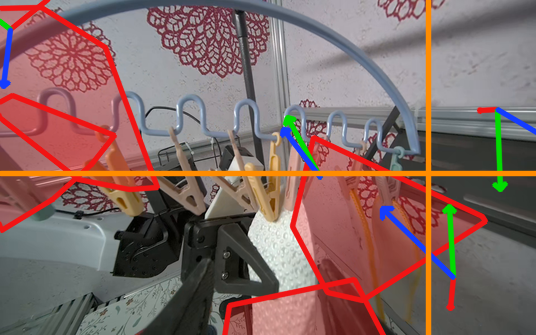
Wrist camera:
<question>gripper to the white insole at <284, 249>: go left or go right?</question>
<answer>right</answer>
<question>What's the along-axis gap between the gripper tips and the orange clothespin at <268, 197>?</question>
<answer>7.3 cm</answer>
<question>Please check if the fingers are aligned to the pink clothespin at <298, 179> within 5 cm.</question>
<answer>yes</answer>
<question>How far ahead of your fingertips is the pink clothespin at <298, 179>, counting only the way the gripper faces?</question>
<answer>7.6 cm</answer>
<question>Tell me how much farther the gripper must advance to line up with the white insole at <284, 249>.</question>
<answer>4.9 cm</answer>
